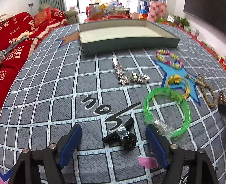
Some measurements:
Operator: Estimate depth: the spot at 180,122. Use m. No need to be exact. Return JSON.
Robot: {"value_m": 0.12}
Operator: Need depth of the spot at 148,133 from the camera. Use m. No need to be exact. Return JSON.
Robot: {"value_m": 0.10}
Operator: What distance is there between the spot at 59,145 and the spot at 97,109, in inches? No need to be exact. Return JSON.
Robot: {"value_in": 3}
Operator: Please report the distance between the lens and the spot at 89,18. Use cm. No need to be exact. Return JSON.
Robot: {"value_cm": 98}
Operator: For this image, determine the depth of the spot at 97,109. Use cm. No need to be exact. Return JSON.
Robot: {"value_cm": 14}
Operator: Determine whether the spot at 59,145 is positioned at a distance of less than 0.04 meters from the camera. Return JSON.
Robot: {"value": false}
